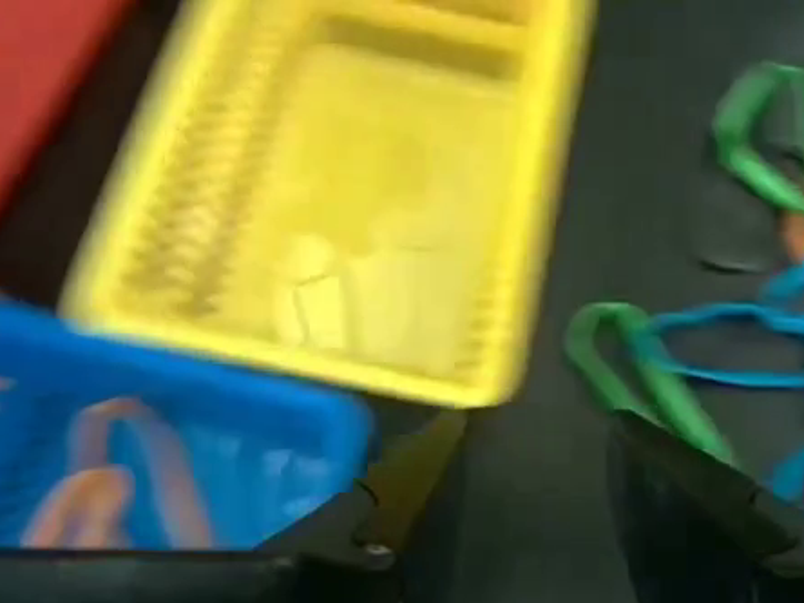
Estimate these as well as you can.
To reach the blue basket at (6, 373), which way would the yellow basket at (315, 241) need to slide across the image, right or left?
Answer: left
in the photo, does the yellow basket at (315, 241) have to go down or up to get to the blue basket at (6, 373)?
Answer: down
